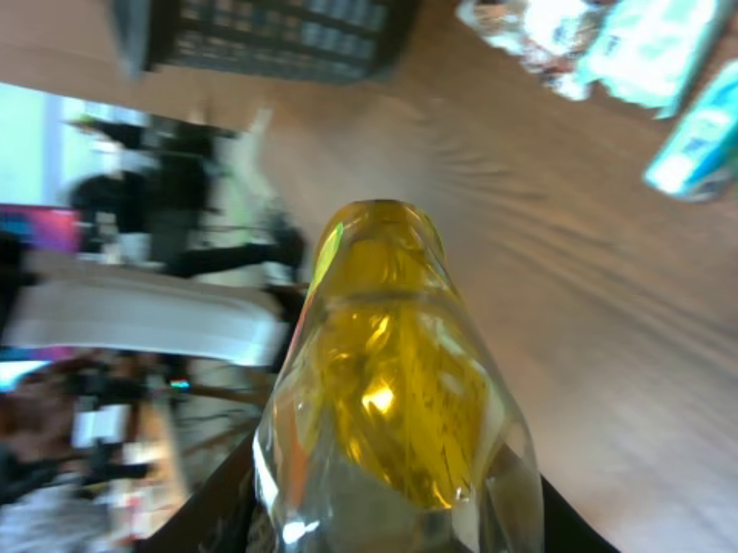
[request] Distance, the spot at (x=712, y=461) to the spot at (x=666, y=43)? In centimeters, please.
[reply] Approximately 26.7 cm
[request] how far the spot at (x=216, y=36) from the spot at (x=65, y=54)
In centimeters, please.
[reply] Approximately 45.1 cm
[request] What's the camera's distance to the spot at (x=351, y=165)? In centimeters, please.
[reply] Approximately 68.5 cm
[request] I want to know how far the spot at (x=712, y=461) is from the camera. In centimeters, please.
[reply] Approximately 30.1 cm
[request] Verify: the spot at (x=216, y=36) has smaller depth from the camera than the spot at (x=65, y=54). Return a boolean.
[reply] True
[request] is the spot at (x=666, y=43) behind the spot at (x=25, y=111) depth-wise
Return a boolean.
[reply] False
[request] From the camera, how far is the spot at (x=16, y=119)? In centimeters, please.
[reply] Approximately 278.9 cm
